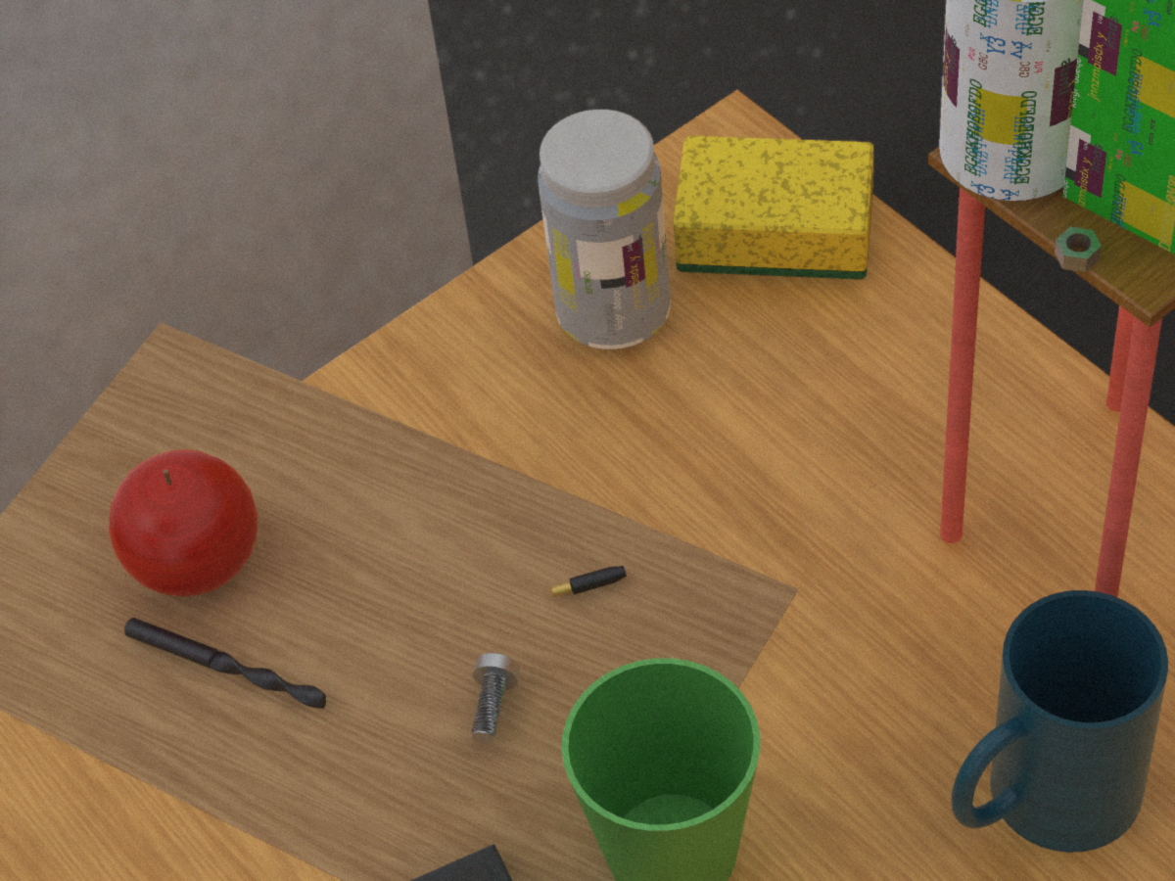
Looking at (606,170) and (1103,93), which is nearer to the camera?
(1103,93)

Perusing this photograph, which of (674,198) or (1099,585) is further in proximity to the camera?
(674,198)

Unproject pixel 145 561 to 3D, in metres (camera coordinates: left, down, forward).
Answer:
(0.222, 0.061, 1.289)

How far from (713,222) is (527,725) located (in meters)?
0.311

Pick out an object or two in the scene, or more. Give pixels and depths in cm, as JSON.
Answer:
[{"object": "nut", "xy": [1079, 241], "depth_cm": 105.3}, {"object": "mug", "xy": [1056, 757], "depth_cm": 114.1}]

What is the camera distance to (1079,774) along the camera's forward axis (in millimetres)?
1148

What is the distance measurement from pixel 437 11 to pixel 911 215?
1.724 ft

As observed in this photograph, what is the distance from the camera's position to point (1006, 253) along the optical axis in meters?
2.241

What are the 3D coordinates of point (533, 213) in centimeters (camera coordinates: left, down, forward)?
(4.9, -20.4, 231.2)

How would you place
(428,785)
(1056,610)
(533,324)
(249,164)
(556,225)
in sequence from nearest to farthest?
(1056,610), (428,785), (556,225), (533,324), (249,164)

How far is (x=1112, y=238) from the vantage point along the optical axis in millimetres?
1057

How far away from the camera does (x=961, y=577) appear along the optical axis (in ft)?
4.279

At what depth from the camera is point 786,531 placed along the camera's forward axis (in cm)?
133.0

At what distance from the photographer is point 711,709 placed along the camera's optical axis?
117.8 centimetres

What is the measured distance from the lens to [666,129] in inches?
93.00

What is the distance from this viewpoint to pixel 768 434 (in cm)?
136.9

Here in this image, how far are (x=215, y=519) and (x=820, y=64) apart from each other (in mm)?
1245

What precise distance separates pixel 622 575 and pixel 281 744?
0.193 m
